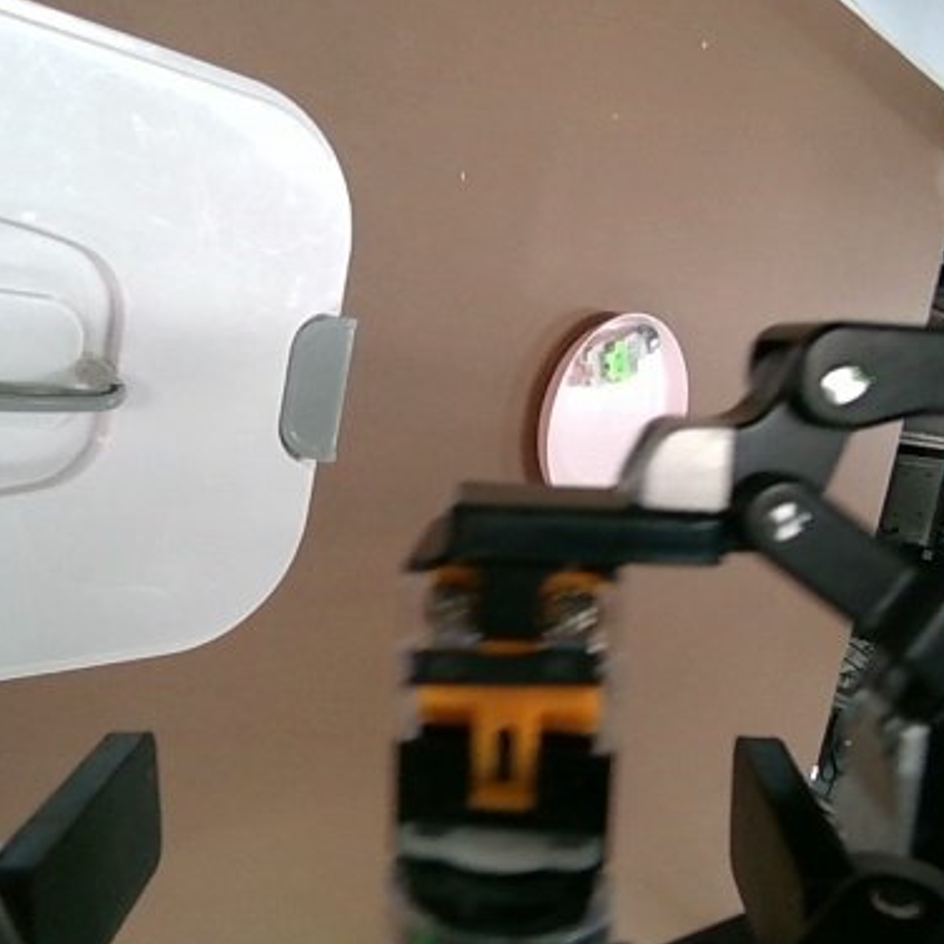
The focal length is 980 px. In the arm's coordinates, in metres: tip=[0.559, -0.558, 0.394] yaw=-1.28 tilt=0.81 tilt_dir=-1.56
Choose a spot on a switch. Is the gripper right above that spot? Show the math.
Switch: pixel (498, 774)
Going straight down, the gripper lands at: (444, 790)
Error right in the image ≈ 0.006 m
Error up in the image ≈ 0.003 m
Image right, in the arm's axes = (cos(yaw), sin(yaw)) = (cos(-1.28), sin(-1.28)) = (0.287, -0.958)
Image up, in the arm's axes = (-sin(yaw), cos(yaw)) = (0.958, 0.287)
Move = error right * image right + error up * image up = 0.006 * (0.287, -0.958) + 0.003 * (0.958, 0.287) = (0.005, -0.005) m
Goal = tip + move = (0.559, -0.558) + (0.005, -0.005) = (0.564, -0.563) m
Length of the move = sqrt(0.005^2 + (-0.005)^2) = 0.007 m
Lined up (within 0.02 m)? 0.007 < 0.02, so yes
